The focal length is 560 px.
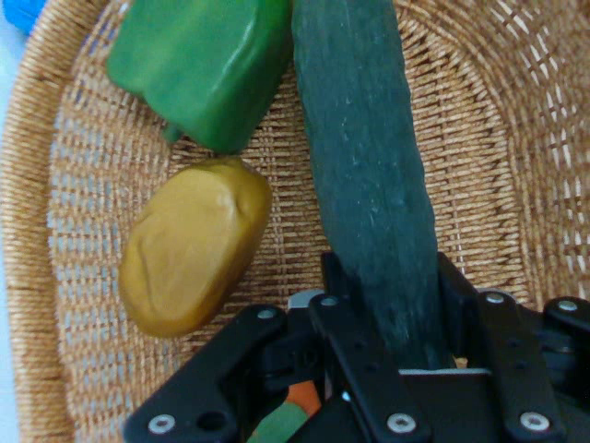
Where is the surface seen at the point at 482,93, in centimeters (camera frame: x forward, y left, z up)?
(24.8, -8.3, 5.6)

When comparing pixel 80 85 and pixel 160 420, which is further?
pixel 80 85

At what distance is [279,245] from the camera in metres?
0.274

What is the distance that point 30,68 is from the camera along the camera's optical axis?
0.242 meters

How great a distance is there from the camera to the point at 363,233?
0.165 meters

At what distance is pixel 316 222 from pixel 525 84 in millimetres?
109

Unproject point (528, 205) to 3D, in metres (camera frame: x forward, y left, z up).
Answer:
(0.239, -0.099, 0.007)

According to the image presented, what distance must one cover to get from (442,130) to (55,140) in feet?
0.583

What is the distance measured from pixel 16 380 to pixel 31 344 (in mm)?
16

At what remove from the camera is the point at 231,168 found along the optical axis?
0.240 m

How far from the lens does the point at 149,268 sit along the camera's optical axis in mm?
237

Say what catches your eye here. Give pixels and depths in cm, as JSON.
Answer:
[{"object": "yellow-brown potato", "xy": [193, 245], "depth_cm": 23.3}, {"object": "cucumber", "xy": [369, 174], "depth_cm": 16.5}, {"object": "green bell pepper", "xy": [198, 65], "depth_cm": 22.2}]

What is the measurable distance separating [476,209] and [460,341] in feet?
0.350

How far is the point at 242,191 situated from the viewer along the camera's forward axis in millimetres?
236

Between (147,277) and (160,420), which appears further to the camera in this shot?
(147,277)

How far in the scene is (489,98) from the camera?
0.811ft

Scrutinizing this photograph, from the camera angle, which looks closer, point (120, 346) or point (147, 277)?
point (147, 277)

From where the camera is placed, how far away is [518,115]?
0.789ft
